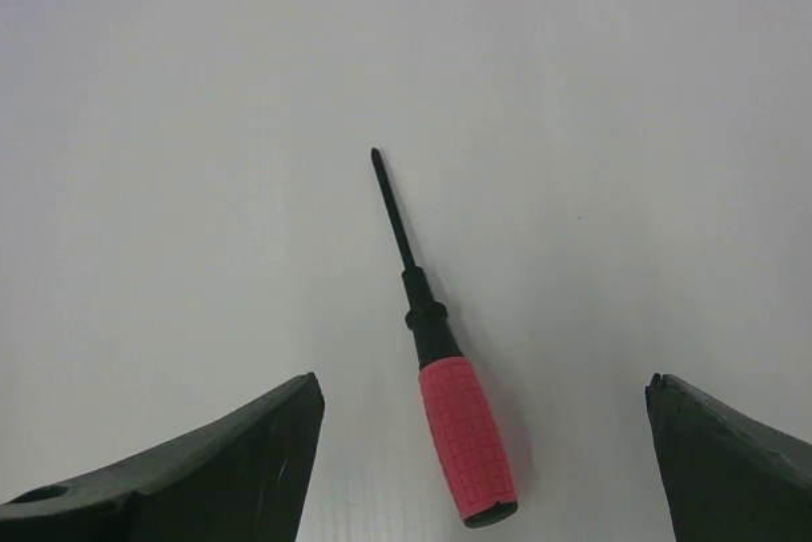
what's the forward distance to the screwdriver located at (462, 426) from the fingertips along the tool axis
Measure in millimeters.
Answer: 9 mm
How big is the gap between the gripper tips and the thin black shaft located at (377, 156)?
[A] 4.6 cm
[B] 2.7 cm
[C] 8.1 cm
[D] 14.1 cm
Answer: D
